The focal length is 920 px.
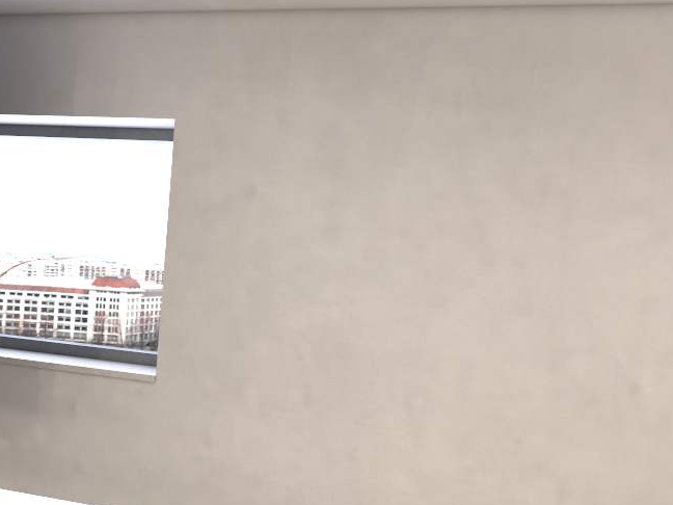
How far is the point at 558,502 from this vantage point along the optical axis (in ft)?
14.4

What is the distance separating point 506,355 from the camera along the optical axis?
4.50 metres

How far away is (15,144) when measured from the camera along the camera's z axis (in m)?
5.88

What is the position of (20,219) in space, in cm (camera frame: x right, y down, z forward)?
(-202, -21, 585)

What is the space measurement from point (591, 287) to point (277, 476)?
1.88m

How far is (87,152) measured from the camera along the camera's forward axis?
225 inches

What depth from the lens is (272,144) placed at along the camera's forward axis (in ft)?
16.1

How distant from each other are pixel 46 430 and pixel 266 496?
1.39 m

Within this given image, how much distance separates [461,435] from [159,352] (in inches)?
67.4

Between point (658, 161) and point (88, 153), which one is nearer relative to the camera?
point (658, 161)

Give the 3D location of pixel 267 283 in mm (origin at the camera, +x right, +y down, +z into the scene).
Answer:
(-367, 163, 4881)

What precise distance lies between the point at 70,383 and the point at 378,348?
1837mm

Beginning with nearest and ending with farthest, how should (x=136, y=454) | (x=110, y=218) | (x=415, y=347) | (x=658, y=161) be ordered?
1. (x=658, y=161)
2. (x=415, y=347)
3. (x=136, y=454)
4. (x=110, y=218)

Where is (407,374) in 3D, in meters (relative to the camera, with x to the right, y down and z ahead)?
(0.36, 0.62, 4.64)

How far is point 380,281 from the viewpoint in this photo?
15.4ft

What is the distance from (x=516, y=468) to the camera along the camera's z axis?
4.46 metres

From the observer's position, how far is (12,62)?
5.40 m

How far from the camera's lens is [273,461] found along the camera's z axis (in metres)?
4.83

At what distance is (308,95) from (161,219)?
1309 millimetres

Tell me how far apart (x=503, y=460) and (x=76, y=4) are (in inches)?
131

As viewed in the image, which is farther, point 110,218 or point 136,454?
point 110,218

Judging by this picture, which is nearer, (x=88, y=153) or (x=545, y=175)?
(x=545, y=175)

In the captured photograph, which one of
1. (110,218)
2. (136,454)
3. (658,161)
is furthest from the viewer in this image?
(110,218)
